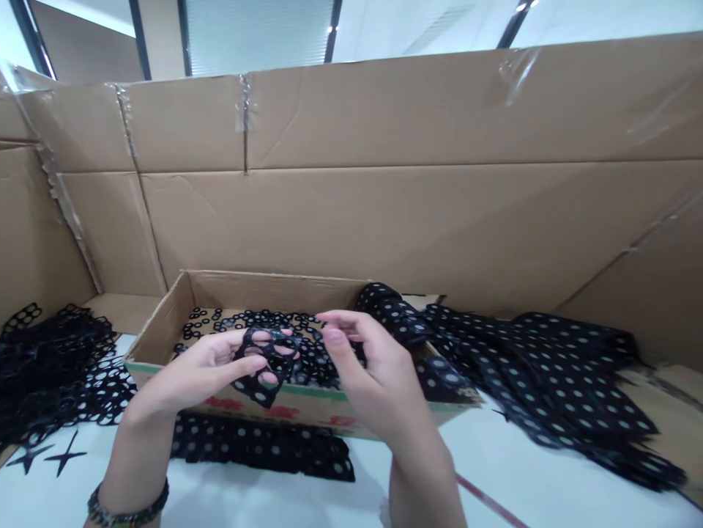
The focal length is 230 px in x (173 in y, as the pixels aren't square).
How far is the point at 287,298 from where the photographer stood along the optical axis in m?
0.551

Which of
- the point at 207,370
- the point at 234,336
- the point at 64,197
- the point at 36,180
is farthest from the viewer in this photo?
the point at 64,197

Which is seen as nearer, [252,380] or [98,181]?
[252,380]

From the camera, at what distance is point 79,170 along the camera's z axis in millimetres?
277

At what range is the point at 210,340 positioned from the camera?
0.181 m

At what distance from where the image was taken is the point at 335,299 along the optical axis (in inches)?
23.04

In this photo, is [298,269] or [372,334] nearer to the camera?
[372,334]

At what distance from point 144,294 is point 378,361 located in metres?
0.648

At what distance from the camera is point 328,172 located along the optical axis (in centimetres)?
46.0

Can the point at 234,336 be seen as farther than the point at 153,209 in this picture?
No

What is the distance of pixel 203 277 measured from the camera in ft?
1.472

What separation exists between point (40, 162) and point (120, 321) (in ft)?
1.582

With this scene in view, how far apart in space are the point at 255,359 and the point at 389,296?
32.4 centimetres

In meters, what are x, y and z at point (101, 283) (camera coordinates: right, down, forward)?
(-0.662, 0.079, 0.433)

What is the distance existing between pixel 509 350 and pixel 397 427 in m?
0.456

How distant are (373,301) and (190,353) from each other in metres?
0.376

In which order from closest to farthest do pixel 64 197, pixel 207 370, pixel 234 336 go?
pixel 207 370 < pixel 234 336 < pixel 64 197

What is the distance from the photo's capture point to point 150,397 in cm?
13.5

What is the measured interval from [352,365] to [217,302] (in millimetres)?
430

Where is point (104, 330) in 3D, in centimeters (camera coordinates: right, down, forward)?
(-52.1, 21.1, 34.8)

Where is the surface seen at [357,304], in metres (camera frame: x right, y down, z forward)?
(0.009, 0.113, 0.558)

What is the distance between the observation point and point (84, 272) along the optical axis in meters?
0.367

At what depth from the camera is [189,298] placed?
0.453 m
